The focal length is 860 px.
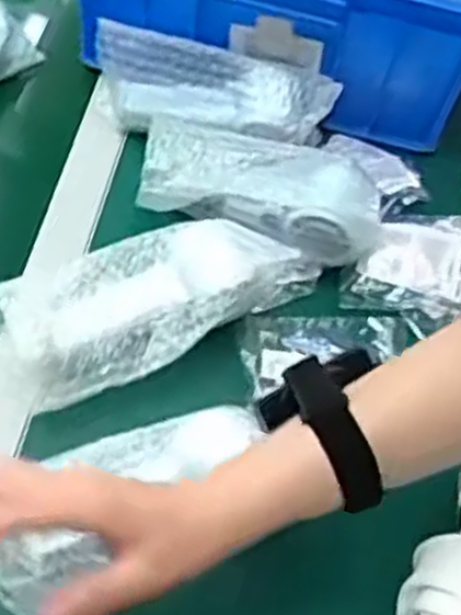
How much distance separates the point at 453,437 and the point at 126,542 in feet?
0.563

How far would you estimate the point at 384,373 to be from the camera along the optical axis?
44.1 centimetres

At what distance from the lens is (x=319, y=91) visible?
69.5 centimetres

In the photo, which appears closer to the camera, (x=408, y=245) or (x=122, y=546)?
(x=122, y=546)

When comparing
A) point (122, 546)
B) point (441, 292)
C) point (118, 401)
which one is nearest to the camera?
point (122, 546)

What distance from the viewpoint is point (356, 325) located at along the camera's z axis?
659 millimetres

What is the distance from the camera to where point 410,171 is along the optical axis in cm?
73.9

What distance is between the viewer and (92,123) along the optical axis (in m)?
0.732

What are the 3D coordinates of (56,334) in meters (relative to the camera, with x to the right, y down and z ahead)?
(-0.118, 0.018, 0.584)

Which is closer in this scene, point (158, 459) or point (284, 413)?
point (284, 413)

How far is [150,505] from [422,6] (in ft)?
1.424

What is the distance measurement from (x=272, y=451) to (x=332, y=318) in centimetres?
24.0

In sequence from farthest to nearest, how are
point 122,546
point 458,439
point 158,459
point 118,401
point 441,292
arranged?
point 441,292 → point 118,401 → point 158,459 → point 458,439 → point 122,546

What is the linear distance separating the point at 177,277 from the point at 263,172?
10.8cm

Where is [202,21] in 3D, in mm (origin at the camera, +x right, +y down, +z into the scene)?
(-24, -238, 706)

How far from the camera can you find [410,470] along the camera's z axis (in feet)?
1.468

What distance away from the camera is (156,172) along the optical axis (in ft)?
2.094

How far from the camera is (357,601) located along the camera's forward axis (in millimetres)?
583

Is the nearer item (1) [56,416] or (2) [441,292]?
(1) [56,416]

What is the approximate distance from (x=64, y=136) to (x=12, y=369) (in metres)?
0.488

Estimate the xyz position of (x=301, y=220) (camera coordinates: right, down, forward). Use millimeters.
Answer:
(53, -64, 638)

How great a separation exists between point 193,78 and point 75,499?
41.4 centimetres

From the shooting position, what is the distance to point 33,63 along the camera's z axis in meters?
0.782
